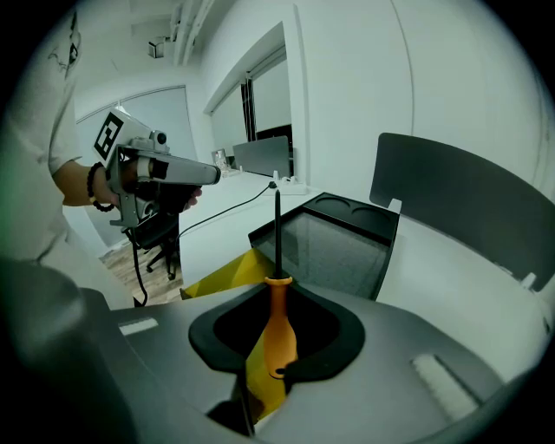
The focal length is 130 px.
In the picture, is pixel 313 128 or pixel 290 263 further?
pixel 313 128

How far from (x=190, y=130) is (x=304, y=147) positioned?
7.966 feet

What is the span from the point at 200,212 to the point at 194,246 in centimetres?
23.7

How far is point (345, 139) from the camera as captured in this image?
47.1cm

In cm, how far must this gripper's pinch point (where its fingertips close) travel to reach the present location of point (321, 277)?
8.4

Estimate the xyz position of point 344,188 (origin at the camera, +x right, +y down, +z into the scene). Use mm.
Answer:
(311, -145, 573)

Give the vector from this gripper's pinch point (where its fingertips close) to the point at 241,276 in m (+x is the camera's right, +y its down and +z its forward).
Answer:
(-0.062, 0.053, 0.120)

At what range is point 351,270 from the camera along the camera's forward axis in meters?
0.16

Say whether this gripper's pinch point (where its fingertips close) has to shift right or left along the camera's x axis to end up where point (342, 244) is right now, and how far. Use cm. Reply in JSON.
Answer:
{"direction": "right", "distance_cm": 11.2}

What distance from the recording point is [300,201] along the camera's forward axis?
49.8 centimetres

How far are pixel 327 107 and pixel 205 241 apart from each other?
717mm

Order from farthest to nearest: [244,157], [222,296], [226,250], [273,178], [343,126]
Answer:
[244,157], [273,178], [343,126], [226,250], [222,296]

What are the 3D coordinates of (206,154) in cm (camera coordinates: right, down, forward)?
(-136.4, -122.0, 214.7)

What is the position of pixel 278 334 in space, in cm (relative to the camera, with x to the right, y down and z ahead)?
(0.0, 10.9, 10.0)

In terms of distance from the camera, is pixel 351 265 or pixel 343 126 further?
pixel 343 126

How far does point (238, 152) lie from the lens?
3.667ft

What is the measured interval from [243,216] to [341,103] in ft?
2.00

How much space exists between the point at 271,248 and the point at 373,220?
0.20m

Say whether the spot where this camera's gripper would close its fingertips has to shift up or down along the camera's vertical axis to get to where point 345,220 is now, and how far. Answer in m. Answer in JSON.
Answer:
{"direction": "up", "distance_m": 0.050}

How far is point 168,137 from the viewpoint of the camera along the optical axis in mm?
1644

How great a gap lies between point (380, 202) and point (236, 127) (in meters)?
1.70

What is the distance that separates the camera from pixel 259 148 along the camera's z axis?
822mm

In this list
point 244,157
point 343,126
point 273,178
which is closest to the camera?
point 343,126

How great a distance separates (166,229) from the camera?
974 mm

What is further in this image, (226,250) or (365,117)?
(365,117)

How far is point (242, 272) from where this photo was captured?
0.23 meters

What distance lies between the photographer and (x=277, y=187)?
1.884 feet
